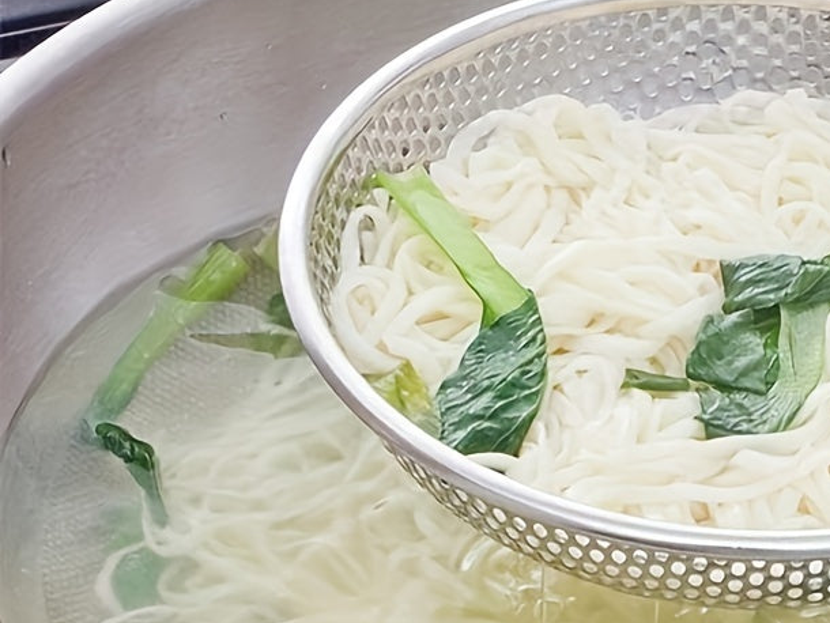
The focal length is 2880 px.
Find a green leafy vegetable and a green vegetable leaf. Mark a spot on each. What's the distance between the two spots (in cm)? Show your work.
Green leafy vegetable: at (796, 310), depth ≈ 68.9 cm
Green vegetable leaf: at (501, 339), depth ≈ 67.3 cm
Offset across the image ≈ 7.0 cm
Depth offset = 68.9 - 67.3 = 1.6 cm
Total distance = √(offset across the image² + depth offset²) = √(7.0² + 1.6²) = 7.2 cm
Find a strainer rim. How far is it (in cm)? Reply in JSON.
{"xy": [742, 536], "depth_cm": 60.2}
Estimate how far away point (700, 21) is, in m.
0.744
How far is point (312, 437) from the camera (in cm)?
71.4
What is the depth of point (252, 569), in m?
0.682
